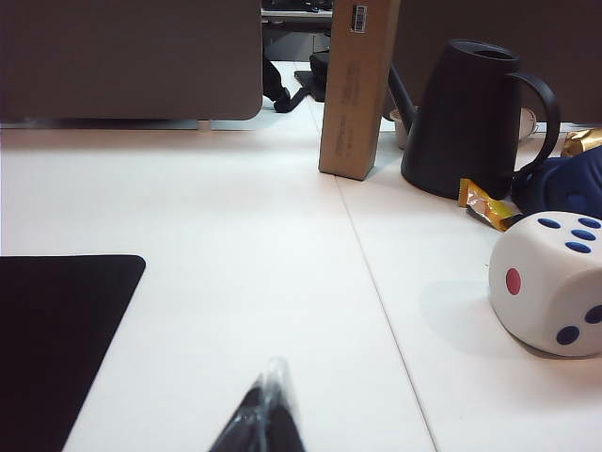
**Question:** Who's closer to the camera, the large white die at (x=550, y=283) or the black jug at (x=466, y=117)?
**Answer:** The large white die.

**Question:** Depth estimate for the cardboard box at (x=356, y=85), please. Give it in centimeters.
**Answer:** 53.3 centimeters.

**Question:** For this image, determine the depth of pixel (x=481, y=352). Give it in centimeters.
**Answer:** 31.4 centimeters.

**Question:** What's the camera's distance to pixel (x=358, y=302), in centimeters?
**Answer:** 35.8 centimeters.

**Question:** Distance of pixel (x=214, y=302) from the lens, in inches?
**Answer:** 13.8 inches.

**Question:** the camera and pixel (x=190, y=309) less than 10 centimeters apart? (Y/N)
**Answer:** N.

